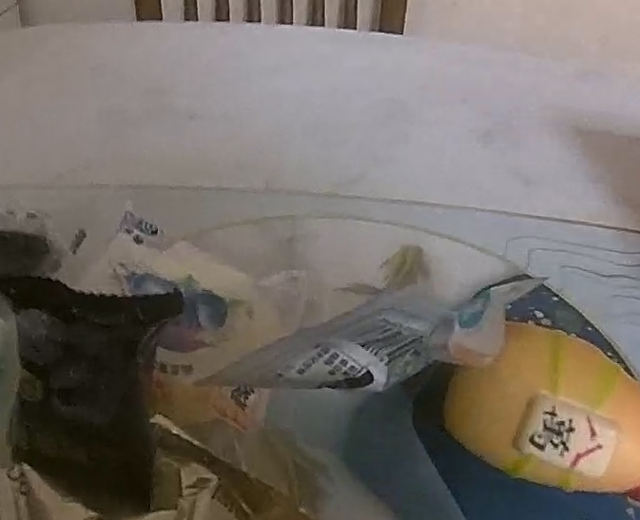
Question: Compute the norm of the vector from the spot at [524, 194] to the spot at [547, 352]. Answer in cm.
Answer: About 19.7cm.

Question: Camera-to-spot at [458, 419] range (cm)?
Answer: About 22.8cm.

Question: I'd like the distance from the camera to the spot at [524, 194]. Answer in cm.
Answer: About 39.7cm.

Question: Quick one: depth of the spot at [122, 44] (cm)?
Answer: About 57.2cm.

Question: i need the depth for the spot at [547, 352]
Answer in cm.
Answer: About 21.8cm.

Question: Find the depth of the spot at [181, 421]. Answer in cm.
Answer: About 21.6cm.

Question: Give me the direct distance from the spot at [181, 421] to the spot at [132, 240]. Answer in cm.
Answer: About 7.1cm.

